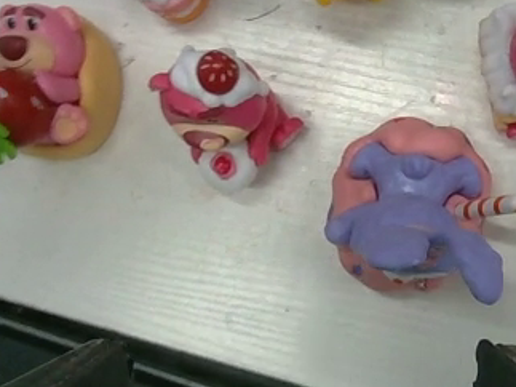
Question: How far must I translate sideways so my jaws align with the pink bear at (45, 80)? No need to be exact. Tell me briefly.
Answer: It's 0.09 m left.

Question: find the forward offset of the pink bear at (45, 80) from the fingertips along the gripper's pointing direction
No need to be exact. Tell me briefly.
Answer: 0.12 m or so.

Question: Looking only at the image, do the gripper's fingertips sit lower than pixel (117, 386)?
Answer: No.

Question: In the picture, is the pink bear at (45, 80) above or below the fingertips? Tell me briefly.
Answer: In the picture, the pink bear at (45, 80) is above the fingertips.

